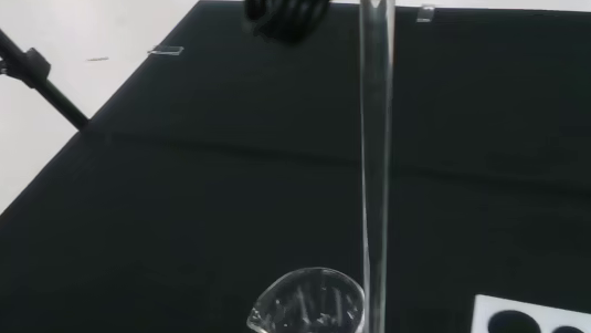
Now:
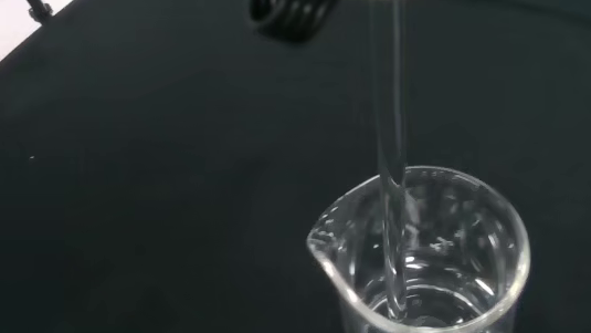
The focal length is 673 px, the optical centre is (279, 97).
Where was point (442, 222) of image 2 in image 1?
[321, 302]
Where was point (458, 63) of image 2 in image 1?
[316, 207]
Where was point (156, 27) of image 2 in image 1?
[92, 209]
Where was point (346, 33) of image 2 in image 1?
[237, 196]
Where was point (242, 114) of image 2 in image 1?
[173, 264]
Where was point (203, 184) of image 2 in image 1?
[154, 318]
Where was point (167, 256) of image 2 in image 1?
out of view
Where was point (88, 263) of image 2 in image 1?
out of view
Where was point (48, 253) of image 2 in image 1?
out of view
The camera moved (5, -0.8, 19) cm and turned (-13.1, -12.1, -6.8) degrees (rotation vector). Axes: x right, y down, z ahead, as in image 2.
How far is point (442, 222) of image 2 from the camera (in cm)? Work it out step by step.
In image 1: (321, 302)
Lens distortion: small
Corrected for the turn = (321, 302) rotated by (13.1, 12.1, 6.8) degrees = (447, 158)
Parallax in y = 158 - 222 = -64 px
Pixels from centre = 158 - 97 = 61 px
Depth = (focal length · move down - pixels from centre · move ahead) / parallax = (673 · (-0.8) - 61 · 19) / (-64) = (-538.4 - 1159) / (-64) = -1697.4 / (-64) = 26.5 cm
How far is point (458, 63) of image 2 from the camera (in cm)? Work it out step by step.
In image 1: (316, 207)
Lens distortion: small
Corrected for the turn = (316, 207) rotated by (13.1, 12.1, 6.8) degrees = (457, 65)
Parallax in y = 65 - 63 = 2 px, too small to triangulate
Depth by eye ≈ 42.1 cm
